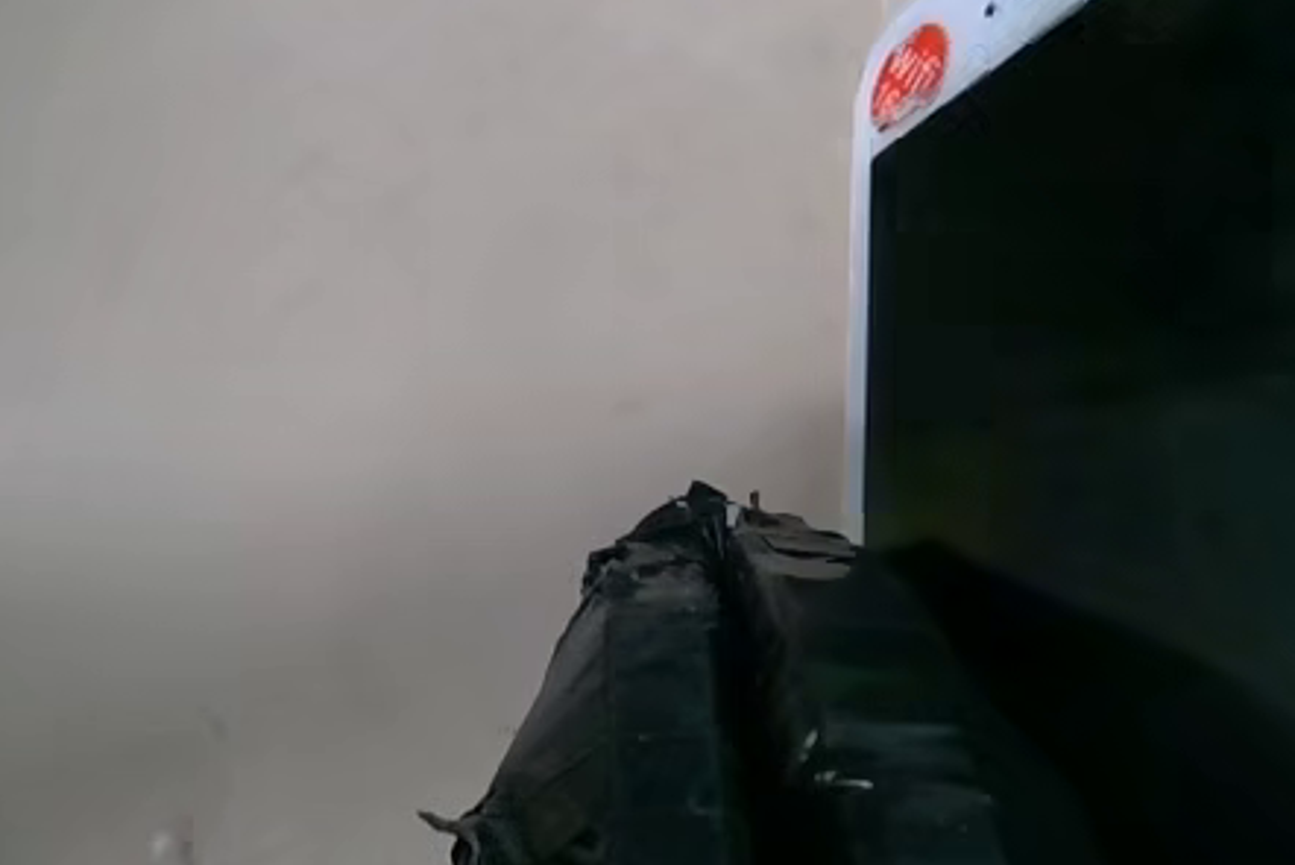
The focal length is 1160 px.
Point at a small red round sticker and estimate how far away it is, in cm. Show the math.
Position in the image: (912, 71)
Edges: (870, 116), (947, 39)
Apparent size = sqrt((947 - 870)**2 + (116 - 39)**2) = 109 px
True size ~ 1.2 cm
Distance = focal length * true size / apparent size = 1160 * 1.2 / 109 = 12.8 cm
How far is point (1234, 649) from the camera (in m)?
0.073
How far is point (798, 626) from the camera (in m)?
0.070
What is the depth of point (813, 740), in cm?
6.2
